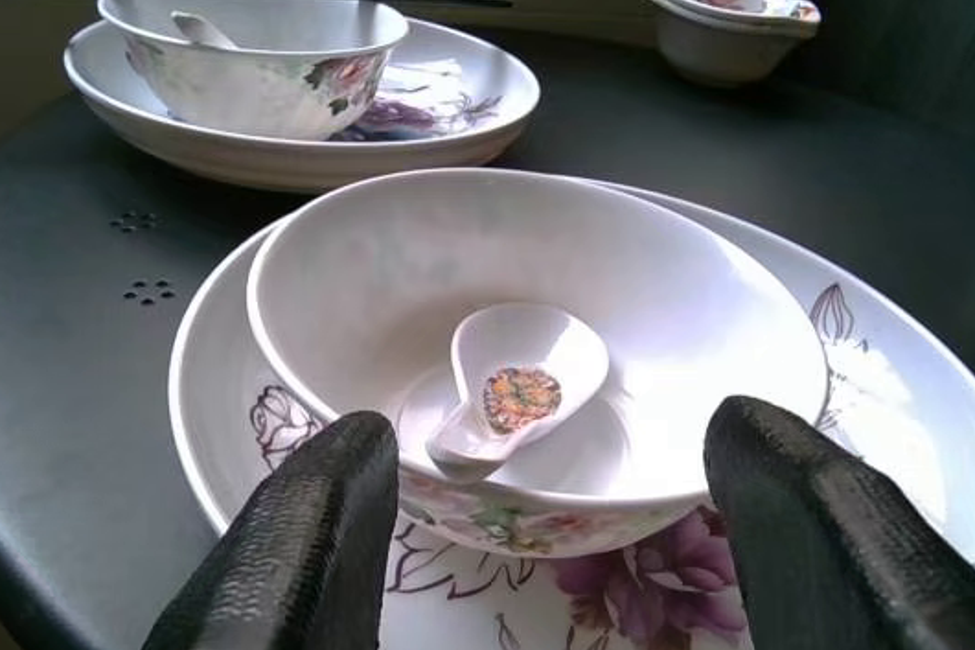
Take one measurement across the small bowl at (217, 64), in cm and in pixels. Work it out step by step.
True size ≈ 10.2 cm
Edge pixels: (129, 61), (380, 71)
Size in pixels = sqrt((380 - 129)^2 + (71 - 61)^2) = 251 px
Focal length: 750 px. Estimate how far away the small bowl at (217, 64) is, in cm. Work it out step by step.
Distance = focal length * true size / size in pixels = 750 * 10.2 / 251 = 30.5 cm
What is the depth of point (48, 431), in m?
0.191
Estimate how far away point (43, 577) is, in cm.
15.9
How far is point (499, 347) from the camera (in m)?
0.216
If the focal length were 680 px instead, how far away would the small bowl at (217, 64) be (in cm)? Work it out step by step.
Distance = focal length * true size / size in pixels = 680 * 10.2 / 251 = 27.6 cm
